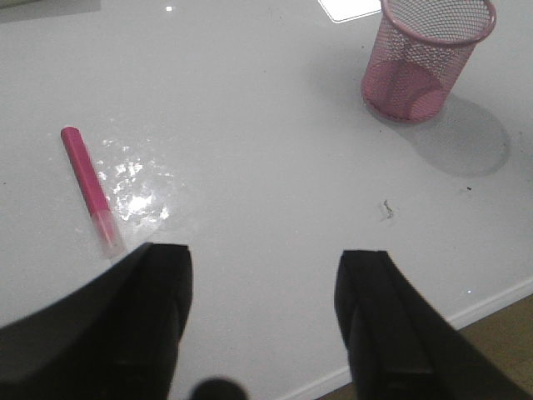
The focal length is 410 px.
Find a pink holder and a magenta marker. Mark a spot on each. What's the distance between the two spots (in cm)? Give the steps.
Pink holder: pixel (455, 22), depth ≈ 35.3 cm
Magenta marker: pixel (89, 185), depth ≈ 33.4 cm
Difference in the image plane ≈ 33.6 cm
Depth difference = 35.3 - 33.4 = 1.9 cm
Straight-line distance = √(difference in the image plane² + depth difference²) = √(33.6² + 1.9²) = 33.7 cm
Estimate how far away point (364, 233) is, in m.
0.33
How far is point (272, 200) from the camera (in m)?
0.34
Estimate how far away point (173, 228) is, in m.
0.33
